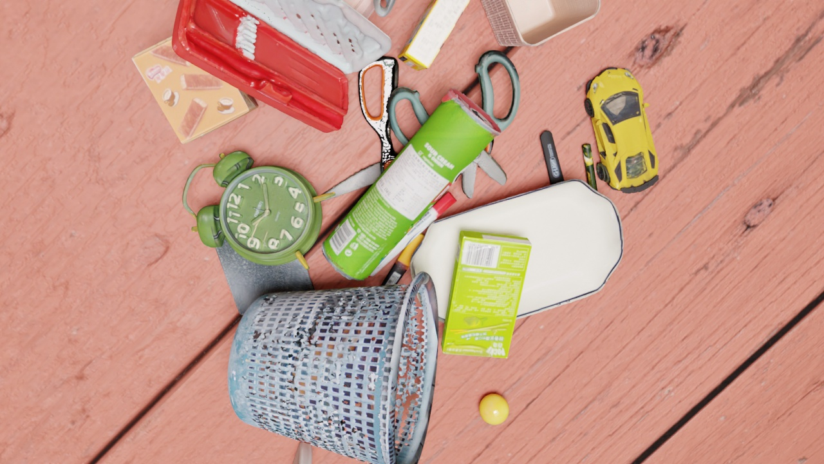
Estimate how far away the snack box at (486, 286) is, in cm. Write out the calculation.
Opposite edges: (497, 234), (476, 356)
Actual size across the line of sight ~ 15.1 cm
Size in pixels = sqrt((497 - 476)**2 + (356 - 234)**2) = 124 px
Focal length ~ 590 px
Distance from the camera = focal length * actual size / size in pixels = 590 * 15.1 / 124 = 71.8 cm
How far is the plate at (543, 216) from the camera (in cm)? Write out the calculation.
Opposite edges: (415, 274), (616, 209)
Actual size across the line of sight ~ 26.3 cm
Size in pixels = sqrt((616 - 415)**2 + (274 - 209)**2) = 211 px
Distance from the camera = focal length * actual size / size in pixels = 590 * 26.3 / 211 = 73.5 cm
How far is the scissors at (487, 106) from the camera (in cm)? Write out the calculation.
Opposite edges: (499, 51), (499, 184)
Actual size across the line of sight ~ 15.3 cm
Size in pixels = 184 - 51 = 133 px
Distance from the camera = focal length * actual size / size in pixels = 590 * 15.3 / 133 = 67.9 cm
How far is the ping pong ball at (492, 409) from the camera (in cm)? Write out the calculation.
Opposite edges: (494, 392), (494, 425)
Actual size across the line of sight ~ 4.4 cm
Size in pixels = 425 - 392 = 33 px
Distance from the camera = focal length * actual size / size in pixels = 590 * 4.4 / 33 = 78.7 cm
